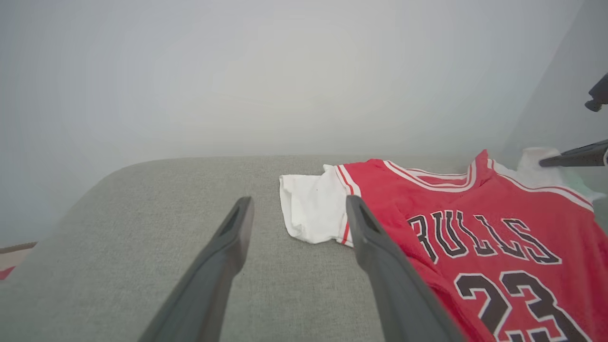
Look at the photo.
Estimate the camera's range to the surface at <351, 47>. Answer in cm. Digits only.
49.6
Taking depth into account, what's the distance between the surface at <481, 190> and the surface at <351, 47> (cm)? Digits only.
37.8
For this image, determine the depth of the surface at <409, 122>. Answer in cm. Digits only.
61.7
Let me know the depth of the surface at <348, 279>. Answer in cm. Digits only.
22.3
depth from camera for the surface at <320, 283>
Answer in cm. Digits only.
21.9
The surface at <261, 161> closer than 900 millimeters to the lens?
Yes
